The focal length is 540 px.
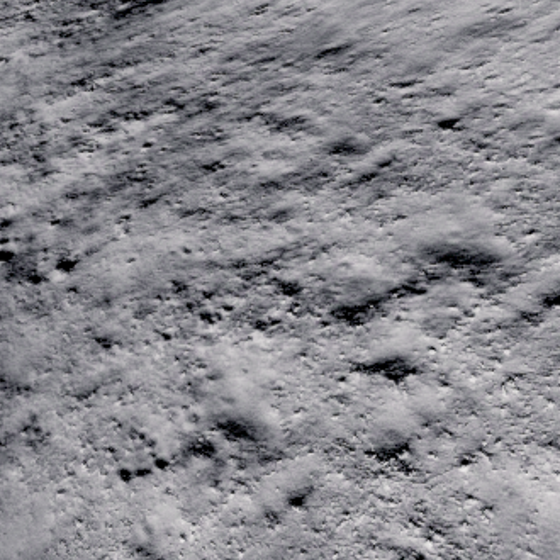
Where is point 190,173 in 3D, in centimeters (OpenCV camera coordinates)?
(-225, -273, 1333)

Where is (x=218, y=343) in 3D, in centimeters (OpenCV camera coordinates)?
(-107, 99, 958)

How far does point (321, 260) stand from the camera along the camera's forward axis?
9.56 m

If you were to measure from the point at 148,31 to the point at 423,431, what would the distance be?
74.0 ft

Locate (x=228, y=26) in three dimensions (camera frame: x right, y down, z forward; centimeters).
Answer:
(-195, -949, 1884)

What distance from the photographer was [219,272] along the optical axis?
1062cm

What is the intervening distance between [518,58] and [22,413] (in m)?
11.6

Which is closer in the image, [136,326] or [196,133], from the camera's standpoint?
[136,326]

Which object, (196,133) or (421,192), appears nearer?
(421,192)

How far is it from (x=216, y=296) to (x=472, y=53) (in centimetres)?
712

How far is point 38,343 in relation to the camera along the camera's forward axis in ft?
39.4

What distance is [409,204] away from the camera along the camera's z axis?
922cm

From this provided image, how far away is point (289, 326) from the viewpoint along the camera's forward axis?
9058 millimetres

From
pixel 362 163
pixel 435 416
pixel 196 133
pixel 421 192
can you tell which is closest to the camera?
pixel 435 416

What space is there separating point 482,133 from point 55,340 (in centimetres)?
948

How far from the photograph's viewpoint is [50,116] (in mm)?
21196

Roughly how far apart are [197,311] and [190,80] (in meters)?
10.1

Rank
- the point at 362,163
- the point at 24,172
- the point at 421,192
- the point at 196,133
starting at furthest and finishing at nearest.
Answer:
the point at 24,172, the point at 196,133, the point at 362,163, the point at 421,192

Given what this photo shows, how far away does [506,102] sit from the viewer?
9.36 m

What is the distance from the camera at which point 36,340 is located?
12.1 metres

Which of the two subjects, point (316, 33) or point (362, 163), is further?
point (316, 33)

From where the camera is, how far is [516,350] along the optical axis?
7077 mm

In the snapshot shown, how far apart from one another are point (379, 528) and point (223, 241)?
605 cm
